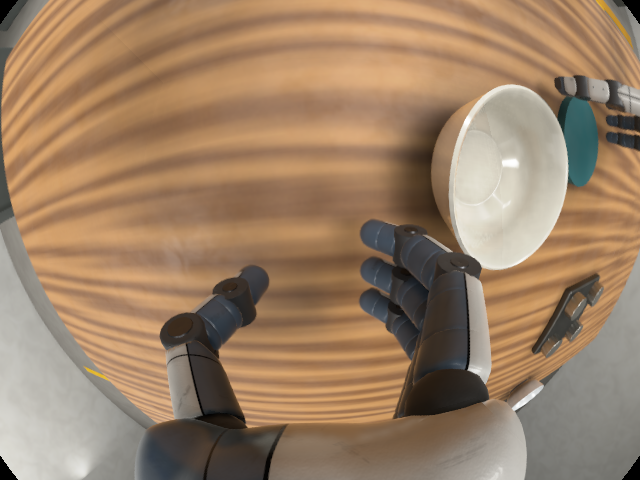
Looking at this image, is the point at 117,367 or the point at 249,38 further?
the point at 117,367

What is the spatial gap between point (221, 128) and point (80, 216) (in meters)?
0.204

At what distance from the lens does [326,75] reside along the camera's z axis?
12.8 cm

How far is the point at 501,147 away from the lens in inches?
5.43

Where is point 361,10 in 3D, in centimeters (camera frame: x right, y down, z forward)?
(2.9, -16.1, 10.5)

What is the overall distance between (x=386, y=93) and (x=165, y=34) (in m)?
0.180

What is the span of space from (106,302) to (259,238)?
0.254 meters

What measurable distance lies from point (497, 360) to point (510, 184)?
332mm

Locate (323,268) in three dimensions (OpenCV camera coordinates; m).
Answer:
(0.003, 0.023, 0.189)

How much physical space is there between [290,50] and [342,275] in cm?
17.8

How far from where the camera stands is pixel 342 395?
11.18 inches

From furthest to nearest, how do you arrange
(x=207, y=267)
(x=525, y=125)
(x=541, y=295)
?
(x=541, y=295)
(x=207, y=267)
(x=525, y=125)

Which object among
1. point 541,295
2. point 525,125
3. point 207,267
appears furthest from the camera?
point 541,295

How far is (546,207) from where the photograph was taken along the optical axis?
118 mm

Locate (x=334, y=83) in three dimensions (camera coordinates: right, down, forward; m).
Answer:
(0.010, -0.104, 0.130)

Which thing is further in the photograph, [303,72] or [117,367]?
[117,367]

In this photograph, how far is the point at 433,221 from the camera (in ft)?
0.572

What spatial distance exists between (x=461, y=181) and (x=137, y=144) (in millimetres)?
261

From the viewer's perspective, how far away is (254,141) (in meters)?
0.146

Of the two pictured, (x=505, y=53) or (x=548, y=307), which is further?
(x=548, y=307)

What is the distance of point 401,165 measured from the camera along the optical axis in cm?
15.5

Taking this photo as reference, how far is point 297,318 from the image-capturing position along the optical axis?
8.37 inches

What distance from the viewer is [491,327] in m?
0.241
